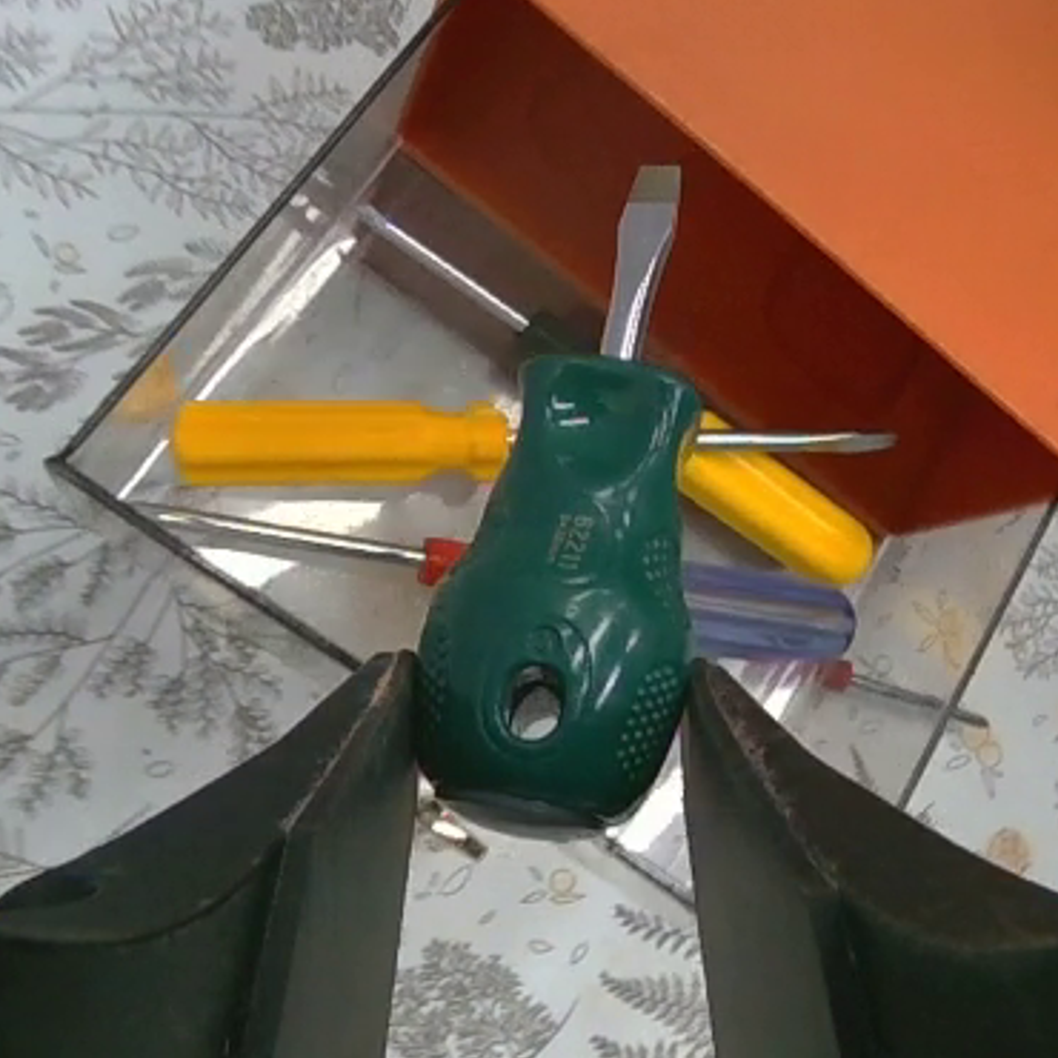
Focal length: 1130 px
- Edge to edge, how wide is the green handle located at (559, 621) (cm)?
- 2.9 cm
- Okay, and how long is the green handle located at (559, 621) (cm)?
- 6.0 cm
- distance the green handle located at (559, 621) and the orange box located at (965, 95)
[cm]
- 16.7 cm
